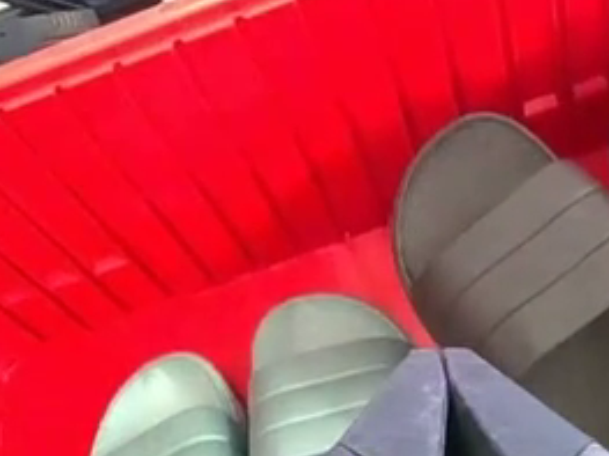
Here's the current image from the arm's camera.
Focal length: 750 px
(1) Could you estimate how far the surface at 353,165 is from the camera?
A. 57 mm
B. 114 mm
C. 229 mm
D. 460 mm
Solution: D
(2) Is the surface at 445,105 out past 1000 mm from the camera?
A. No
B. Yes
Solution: A
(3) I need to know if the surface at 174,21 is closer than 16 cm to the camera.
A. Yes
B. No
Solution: B
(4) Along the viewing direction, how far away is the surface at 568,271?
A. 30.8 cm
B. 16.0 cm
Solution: A
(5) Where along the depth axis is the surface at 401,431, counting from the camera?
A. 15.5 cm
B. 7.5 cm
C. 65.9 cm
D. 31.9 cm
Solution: B
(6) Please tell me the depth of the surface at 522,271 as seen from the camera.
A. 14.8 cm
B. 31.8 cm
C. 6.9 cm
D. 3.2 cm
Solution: B
